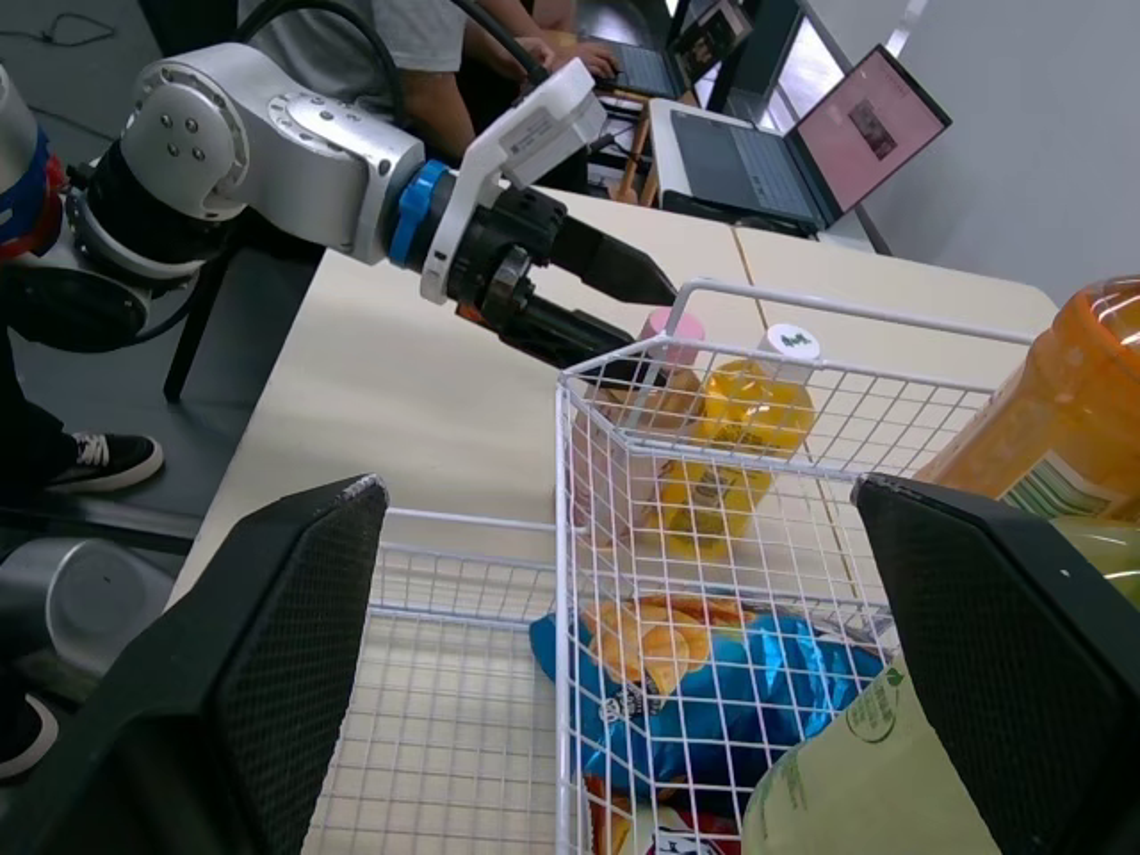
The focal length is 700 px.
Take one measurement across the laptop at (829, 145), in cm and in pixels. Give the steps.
Physical size ≈ 36.4 cm
Opposite edges: (692, 190), (941, 109)
Size in pixels = sqrt((941 - 692)^2 + (190 - 109)^2) = 262 px
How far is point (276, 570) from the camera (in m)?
0.068
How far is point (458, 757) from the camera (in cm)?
31.4
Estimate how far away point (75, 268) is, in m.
0.312
